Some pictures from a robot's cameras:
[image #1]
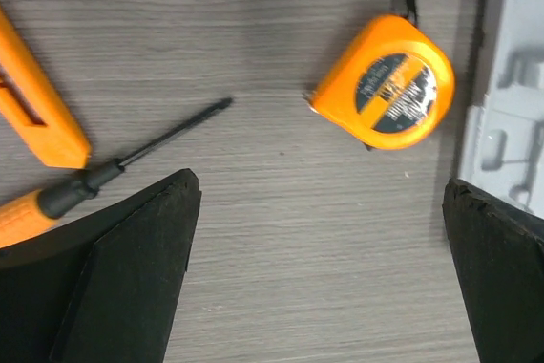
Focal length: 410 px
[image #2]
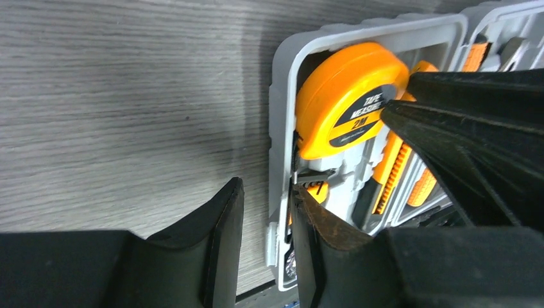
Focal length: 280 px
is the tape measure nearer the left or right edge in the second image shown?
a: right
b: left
a
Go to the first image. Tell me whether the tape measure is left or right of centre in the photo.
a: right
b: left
a
